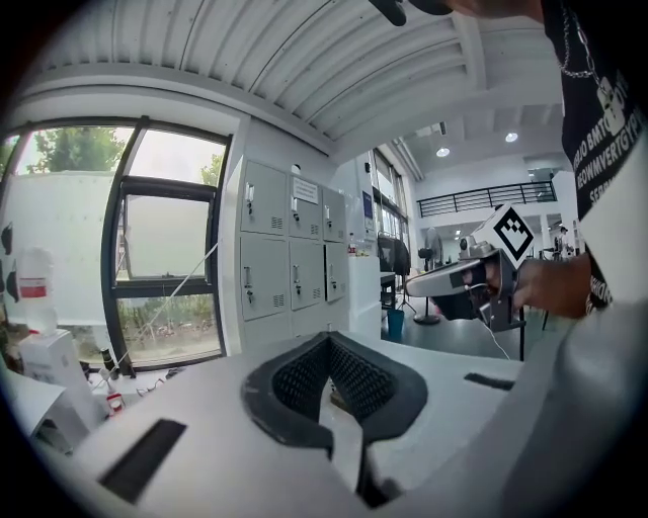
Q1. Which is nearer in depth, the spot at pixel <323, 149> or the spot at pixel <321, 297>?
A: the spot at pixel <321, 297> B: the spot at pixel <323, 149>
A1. A

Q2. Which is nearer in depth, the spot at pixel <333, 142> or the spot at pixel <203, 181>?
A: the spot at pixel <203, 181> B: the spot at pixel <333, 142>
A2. A

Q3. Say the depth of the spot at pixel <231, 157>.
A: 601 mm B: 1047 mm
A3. B

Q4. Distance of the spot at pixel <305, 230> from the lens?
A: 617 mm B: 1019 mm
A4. B

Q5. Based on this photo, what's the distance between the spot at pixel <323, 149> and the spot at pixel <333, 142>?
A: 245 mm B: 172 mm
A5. A

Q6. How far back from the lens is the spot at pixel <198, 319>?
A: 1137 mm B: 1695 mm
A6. A

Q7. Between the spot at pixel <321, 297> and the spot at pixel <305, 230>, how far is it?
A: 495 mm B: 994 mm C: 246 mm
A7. A

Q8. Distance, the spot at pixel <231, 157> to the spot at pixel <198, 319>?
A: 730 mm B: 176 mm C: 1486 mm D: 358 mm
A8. C

